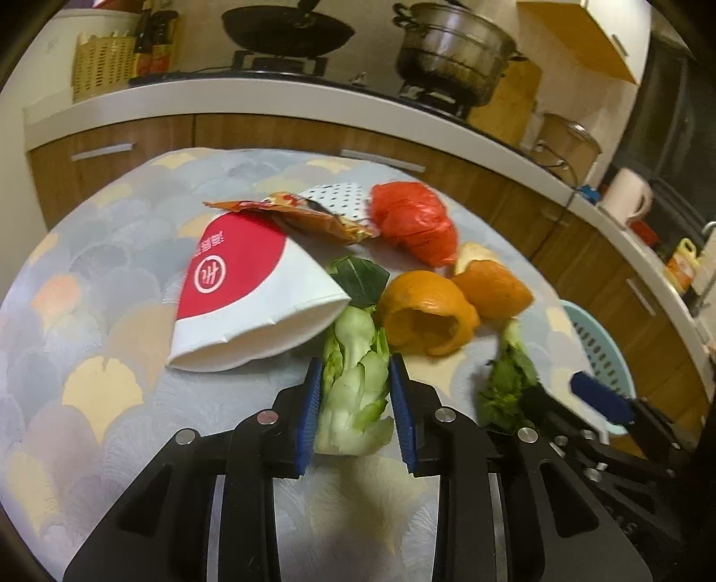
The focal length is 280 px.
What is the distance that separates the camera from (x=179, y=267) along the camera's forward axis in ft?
0.519

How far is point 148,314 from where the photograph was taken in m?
0.129

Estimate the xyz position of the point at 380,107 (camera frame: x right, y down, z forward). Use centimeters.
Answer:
(3.3, -27.3, 32.8)

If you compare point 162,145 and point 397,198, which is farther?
point 162,145

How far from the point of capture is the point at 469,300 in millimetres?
182

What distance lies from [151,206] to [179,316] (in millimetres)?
154

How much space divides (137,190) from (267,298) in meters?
0.229

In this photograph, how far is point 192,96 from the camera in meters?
0.248

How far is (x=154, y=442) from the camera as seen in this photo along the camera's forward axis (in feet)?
0.289

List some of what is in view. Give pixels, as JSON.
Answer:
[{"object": "table", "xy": [112, 367]}]

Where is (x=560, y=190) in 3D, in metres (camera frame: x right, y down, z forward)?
(0.477, -0.253, 0.485)

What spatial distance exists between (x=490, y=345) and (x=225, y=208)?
0.664 ft

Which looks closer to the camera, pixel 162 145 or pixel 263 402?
pixel 263 402

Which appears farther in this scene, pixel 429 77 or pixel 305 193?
pixel 429 77

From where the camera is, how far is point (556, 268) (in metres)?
0.733

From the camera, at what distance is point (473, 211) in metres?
0.514

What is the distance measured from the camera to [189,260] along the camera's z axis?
165 millimetres

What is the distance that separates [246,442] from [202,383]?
72 millimetres
